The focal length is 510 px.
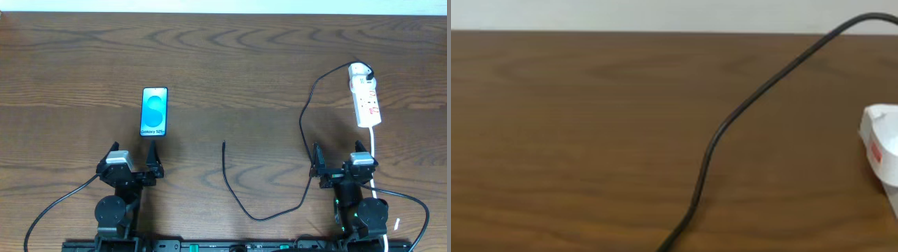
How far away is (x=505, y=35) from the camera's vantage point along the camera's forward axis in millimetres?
623

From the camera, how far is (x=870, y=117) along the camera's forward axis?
0.357 m

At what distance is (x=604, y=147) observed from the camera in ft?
1.376

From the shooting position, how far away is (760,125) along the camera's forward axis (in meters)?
0.439

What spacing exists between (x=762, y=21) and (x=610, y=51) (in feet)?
0.603

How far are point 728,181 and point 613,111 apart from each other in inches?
5.57

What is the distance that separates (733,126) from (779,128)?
3.8 centimetres

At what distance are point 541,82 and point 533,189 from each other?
16.9 centimetres

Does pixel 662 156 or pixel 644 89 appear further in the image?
pixel 644 89

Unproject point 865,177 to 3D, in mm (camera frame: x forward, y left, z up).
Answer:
(376, -140, -37)

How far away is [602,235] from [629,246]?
0.069 ft

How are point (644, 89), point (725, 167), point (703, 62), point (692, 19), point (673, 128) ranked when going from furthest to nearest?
point (692, 19), point (703, 62), point (644, 89), point (673, 128), point (725, 167)

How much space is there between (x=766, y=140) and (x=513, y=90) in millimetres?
255

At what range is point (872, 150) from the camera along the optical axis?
0.353 metres

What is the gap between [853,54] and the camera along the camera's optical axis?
1.798ft

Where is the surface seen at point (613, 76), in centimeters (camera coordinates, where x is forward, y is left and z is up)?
(52.1, 6.2, 5.1)

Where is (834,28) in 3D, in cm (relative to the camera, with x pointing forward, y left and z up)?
(57.5, -18.1, 11.0)

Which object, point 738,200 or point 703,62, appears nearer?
point 738,200

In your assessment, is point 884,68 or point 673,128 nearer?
point 673,128

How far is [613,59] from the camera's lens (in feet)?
1.829

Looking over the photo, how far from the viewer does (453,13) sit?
627 millimetres

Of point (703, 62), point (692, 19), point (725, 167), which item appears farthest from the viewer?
point (692, 19)

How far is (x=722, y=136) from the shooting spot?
42.8cm
